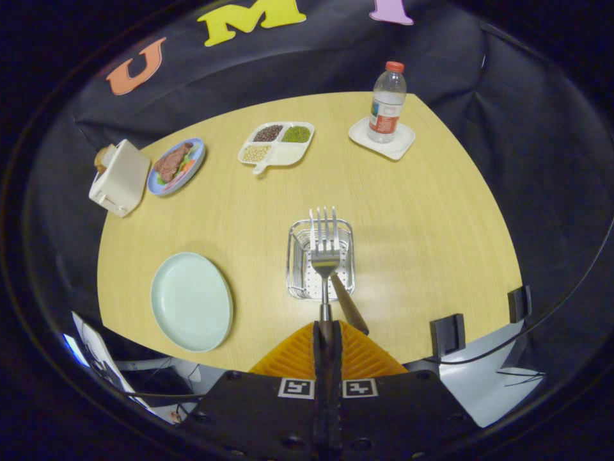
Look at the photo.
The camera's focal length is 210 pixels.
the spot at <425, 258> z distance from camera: 289 mm
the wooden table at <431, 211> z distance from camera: 319 mm
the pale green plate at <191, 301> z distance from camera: 319 mm
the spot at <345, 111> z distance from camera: 475 mm
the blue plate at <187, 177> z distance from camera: 433 mm
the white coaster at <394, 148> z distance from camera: 377 mm
